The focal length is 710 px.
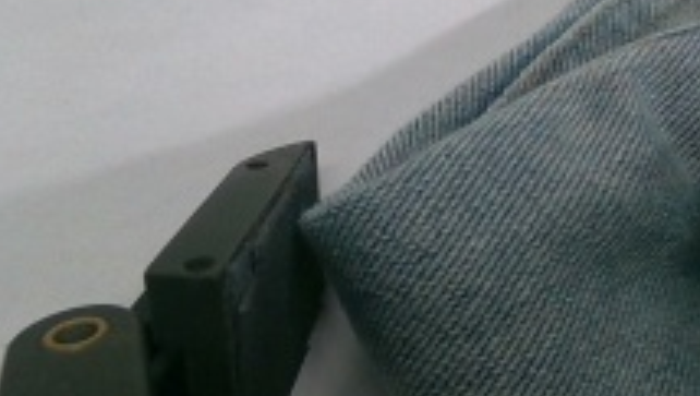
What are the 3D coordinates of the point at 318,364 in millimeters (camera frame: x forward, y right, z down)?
(104, -4, 24)

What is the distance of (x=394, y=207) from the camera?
0.071 metres

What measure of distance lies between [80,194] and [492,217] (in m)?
0.062

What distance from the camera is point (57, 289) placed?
0.331ft

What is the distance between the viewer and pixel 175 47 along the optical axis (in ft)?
0.376

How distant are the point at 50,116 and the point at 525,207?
7.1 cm

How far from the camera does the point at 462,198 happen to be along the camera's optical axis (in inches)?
2.80

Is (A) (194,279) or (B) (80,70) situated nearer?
(A) (194,279)

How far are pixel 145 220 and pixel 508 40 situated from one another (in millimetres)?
71

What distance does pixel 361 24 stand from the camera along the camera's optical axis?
0.406 ft

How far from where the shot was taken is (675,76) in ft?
0.269

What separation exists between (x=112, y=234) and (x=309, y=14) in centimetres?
4.8

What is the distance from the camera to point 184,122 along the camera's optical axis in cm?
11.1

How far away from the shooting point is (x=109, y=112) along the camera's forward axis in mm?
109

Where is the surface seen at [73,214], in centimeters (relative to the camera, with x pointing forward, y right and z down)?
(10.4, -3.7, 0.2)

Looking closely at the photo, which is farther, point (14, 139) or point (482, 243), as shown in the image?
point (14, 139)

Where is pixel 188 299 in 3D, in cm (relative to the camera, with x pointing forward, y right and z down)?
(6.6, -1.4, 0.9)

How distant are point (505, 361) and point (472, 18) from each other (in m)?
0.079

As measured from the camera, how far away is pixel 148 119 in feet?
0.362

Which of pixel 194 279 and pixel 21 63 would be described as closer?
pixel 194 279

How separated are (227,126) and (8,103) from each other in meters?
0.029
